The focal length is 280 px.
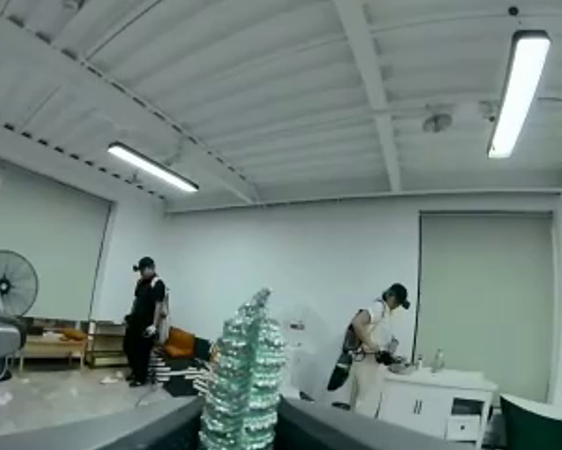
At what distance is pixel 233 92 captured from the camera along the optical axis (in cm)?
213.9

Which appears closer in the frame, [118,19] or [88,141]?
[118,19]

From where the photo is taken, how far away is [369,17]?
4.649ft

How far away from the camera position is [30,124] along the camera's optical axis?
240.8 centimetres

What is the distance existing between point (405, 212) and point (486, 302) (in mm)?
1334

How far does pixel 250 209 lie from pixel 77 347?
3.02m

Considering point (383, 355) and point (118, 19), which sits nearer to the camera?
point (118, 19)

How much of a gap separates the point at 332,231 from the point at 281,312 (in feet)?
3.90

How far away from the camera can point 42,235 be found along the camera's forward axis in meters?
3.02

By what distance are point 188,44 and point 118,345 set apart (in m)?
3.93

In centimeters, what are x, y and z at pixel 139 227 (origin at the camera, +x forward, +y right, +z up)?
(421.2, -228.6, -1.1)

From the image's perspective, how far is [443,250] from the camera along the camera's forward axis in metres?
2.98

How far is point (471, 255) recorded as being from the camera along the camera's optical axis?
2.84m

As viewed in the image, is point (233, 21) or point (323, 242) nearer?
point (233, 21)

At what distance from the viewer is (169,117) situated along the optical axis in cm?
244.8

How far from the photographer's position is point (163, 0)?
1.34 m

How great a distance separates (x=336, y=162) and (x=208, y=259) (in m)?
2.32

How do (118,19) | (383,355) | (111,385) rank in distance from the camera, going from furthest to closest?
(111,385), (383,355), (118,19)

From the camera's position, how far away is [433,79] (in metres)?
1.78

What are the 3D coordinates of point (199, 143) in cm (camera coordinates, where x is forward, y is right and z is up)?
(289.5, -85.5, 88.6)

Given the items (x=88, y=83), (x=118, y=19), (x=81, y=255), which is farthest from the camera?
(x=81, y=255)

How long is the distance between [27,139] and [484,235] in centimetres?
548.2

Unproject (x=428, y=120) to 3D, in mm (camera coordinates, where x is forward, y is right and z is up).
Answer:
(1724, 958, 685)
